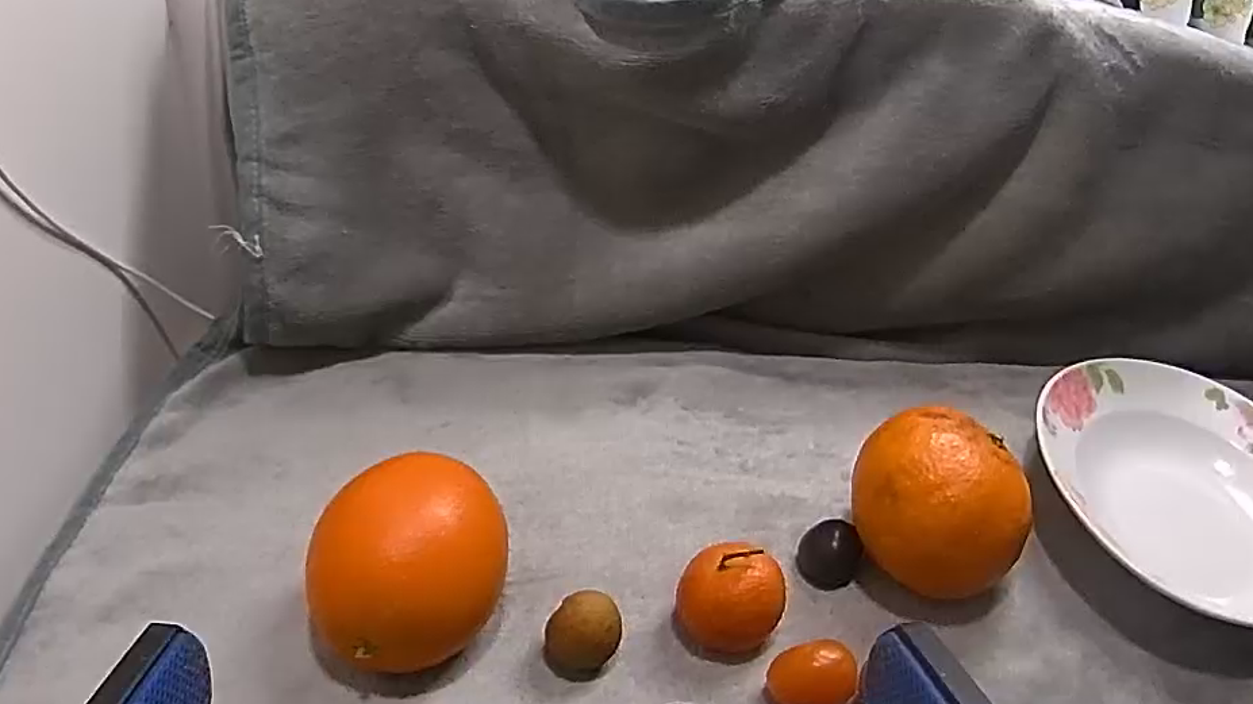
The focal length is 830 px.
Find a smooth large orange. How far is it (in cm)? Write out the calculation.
Position in the image: (407, 557)
Edge pixels: (406, 454), (406, 672)
Apparent span = 672 − 454 = 218 px
True span ≈ 6.9 cm
Distance = focal length × true span ÷ apparent span = 830 × 6.9 ÷ 218 = 26.3 cm
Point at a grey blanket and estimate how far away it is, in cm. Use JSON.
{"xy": [489, 142], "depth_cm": 37.8}
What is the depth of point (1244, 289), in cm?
35.7
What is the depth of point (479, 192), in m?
0.384
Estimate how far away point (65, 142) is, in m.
0.305
